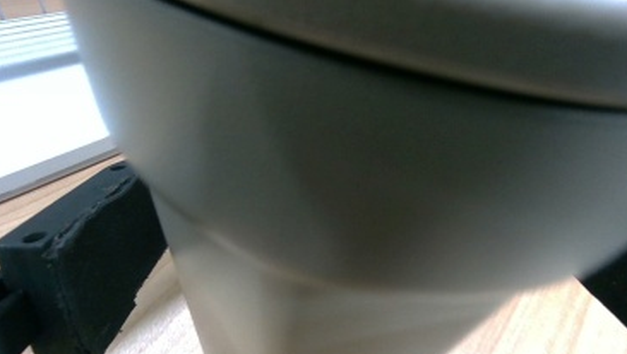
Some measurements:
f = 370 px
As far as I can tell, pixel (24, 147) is 178 mm from the camera.
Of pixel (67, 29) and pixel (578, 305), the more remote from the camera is pixel (67, 29).
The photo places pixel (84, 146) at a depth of 185 mm.
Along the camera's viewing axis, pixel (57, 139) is 185 mm out.
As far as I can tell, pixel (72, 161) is 184 mm from the camera.
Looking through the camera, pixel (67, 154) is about 181 mm away.
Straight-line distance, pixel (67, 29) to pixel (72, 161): 132 mm.
